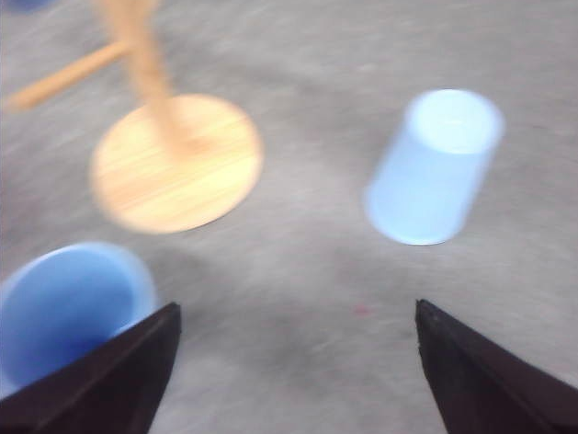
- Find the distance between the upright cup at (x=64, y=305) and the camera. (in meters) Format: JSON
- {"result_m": 0.266}
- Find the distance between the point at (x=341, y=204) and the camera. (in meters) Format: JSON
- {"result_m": 0.370}
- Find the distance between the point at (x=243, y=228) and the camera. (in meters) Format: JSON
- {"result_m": 0.362}
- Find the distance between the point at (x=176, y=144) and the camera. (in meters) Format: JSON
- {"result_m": 0.360}
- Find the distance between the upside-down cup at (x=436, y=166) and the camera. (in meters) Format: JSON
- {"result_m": 0.274}
